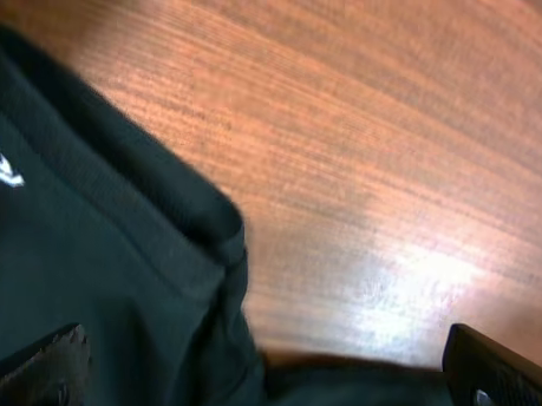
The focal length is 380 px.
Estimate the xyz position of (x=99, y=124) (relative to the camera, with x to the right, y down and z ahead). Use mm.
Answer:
(-69, -32, 155)

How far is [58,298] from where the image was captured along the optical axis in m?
0.156

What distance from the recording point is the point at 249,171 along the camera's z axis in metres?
0.183

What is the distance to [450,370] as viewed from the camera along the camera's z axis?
92 mm

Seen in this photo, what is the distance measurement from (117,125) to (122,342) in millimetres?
93

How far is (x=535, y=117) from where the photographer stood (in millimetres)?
252

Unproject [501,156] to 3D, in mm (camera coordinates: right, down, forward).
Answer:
(146, -30, 243)

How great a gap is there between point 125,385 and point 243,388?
54 millimetres

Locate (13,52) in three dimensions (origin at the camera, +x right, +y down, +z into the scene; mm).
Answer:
(-97, -56, 143)

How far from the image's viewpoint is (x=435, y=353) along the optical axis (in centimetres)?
23.1

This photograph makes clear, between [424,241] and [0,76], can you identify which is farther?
[424,241]

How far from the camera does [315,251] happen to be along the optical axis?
19.8 centimetres

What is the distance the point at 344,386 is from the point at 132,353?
0.112 metres

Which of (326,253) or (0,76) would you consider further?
(326,253)

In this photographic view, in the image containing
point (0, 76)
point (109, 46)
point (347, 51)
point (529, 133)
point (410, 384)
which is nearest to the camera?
point (0, 76)

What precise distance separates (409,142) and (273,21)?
9.8 centimetres

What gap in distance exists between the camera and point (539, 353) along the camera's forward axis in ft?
0.876

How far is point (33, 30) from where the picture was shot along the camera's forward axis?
148 mm

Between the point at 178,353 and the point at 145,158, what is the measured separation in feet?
0.289

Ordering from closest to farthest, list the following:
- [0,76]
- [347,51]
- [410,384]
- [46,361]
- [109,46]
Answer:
[46,361], [0,76], [109,46], [347,51], [410,384]

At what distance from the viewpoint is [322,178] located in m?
0.197

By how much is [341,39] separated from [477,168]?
0.384ft

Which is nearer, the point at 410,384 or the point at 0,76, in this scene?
the point at 0,76
